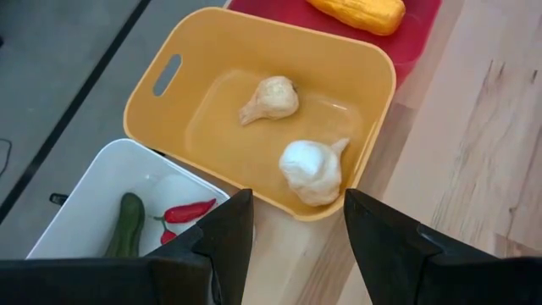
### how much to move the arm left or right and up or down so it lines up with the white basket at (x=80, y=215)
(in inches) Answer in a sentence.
Depth aside, aligning with the white basket at (x=80, y=215) needs a move of 7 inches to the left and 3 inches down.

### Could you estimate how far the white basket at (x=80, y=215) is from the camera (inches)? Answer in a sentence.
The white basket at (x=80, y=215) has a depth from the camera of 9 inches.

